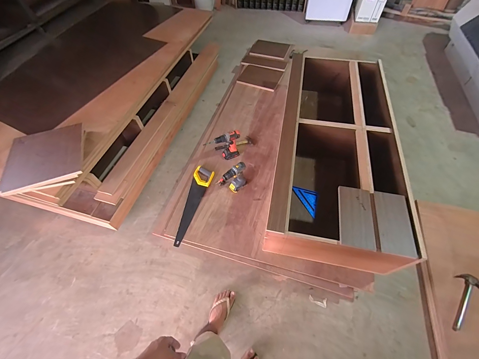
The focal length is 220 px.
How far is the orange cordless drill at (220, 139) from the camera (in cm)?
162.6
